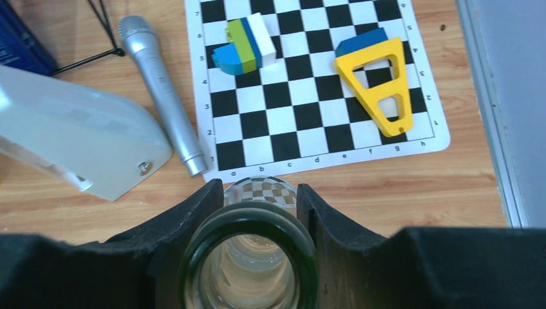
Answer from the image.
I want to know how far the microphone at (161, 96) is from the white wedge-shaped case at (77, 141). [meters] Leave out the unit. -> 0.134
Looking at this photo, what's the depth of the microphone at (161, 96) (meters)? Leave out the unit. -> 0.353
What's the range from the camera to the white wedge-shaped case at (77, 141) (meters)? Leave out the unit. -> 0.239
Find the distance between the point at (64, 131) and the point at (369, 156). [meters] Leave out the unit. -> 0.335
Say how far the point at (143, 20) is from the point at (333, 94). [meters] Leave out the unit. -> 0.278
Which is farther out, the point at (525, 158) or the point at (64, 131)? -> point at (525, 158)
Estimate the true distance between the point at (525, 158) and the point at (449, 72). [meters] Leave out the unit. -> 0.167
